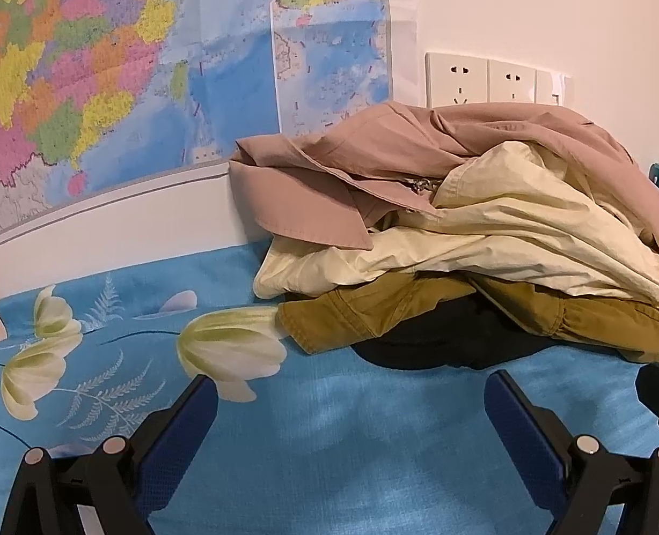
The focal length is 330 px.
> distance the spot at (403, 272) and the spot at (188, 298)
I need it in mm.
277
> distance the spot at (498, 194) and the spot at (317, 221)
I need it in mm.
158
> distance the spot at (307, 197) and the spot at (403, 92)
I need it in mm.
192
> Is the spot at (403, 272) nearer to the point the photo was taken from than the spot at (188, 298)?
yes
